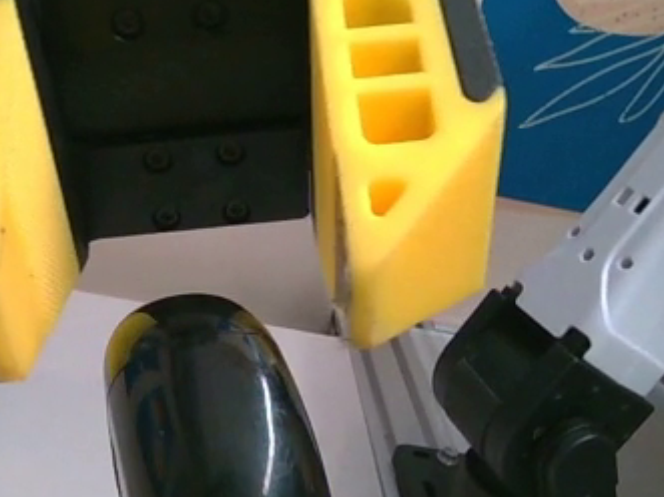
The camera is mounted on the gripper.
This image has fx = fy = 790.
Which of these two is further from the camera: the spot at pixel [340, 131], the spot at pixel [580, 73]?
the spot at pixel [580, 73]
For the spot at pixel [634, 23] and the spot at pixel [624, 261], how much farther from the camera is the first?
0.275 meters
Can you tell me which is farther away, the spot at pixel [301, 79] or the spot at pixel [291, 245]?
the spot at pixel [291, 245]
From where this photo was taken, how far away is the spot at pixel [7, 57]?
0.121 meters
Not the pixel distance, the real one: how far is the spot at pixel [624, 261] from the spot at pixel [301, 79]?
0.230 meters
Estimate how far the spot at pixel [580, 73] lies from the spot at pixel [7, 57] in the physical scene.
0.584 meters
